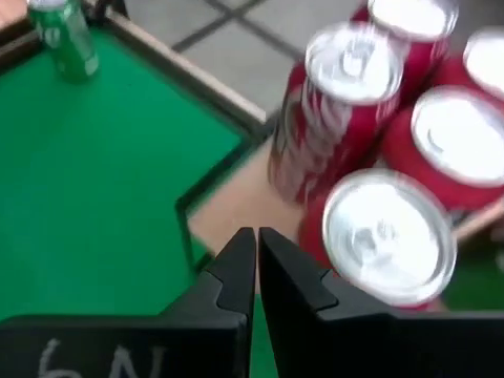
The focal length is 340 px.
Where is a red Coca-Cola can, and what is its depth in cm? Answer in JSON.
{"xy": [340, 100], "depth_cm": 17.2}
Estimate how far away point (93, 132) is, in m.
0.481
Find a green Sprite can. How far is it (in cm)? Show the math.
Position in the image: (58, 27)
Edge pixels: (45, 44), (87, 28)
Apparent span = √((87 − 45)² + (44 − 28)²) = 45 px
Real span ≈ 6.0 cm
Distance from the camera = focal length × real span / apparent span = 340 × 6.0 / 45 = 45.3 cm
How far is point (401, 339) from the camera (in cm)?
3.6
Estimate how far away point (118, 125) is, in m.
0.489
